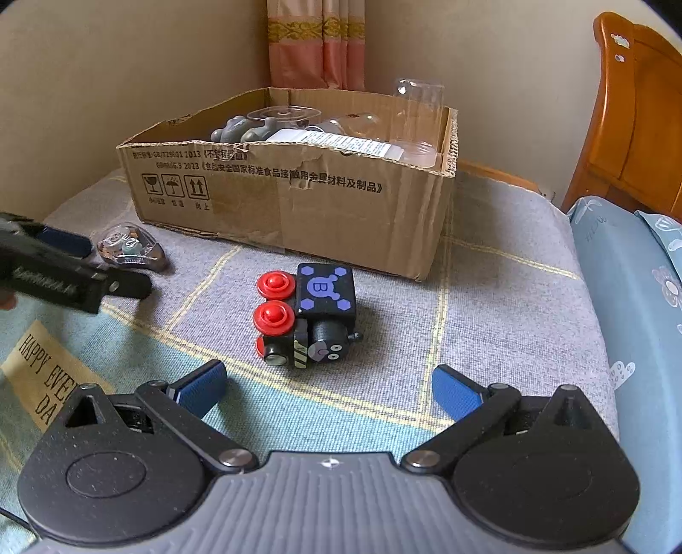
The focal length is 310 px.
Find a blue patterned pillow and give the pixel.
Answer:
(631, 298)

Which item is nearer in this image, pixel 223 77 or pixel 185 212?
pixel 185 212

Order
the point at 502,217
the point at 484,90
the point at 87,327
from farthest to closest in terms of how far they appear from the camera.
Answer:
the point at 484,90 > the point at 502,217 > the point at 87,327

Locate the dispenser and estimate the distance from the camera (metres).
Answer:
(130,249), 0.203 metres

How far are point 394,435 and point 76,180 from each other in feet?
1.684

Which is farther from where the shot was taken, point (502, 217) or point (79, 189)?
point (79, 189)

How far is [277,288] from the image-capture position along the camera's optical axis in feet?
0.505

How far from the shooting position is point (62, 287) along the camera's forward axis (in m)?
0.119

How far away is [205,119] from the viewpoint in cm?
28.0

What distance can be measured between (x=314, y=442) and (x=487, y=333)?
117 millimetres

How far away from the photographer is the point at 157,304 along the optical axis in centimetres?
18.2

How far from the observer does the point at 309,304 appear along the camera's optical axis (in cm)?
14.8

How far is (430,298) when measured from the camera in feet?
0.626

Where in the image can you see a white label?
[341,142]

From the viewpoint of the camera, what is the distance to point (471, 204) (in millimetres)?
280

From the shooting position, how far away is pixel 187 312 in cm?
17.9

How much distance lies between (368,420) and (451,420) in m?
0.040

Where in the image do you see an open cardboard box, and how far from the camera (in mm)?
(341, 213), 178 mm

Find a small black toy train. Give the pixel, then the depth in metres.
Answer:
[313,313], 0.145 metres

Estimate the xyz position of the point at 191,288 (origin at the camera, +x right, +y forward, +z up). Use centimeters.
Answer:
(-8.9, 19.3, 0.3)

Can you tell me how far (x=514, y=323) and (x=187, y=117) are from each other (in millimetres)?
331

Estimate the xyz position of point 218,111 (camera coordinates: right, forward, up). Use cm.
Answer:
(-12.1, 29.5, 20.0)
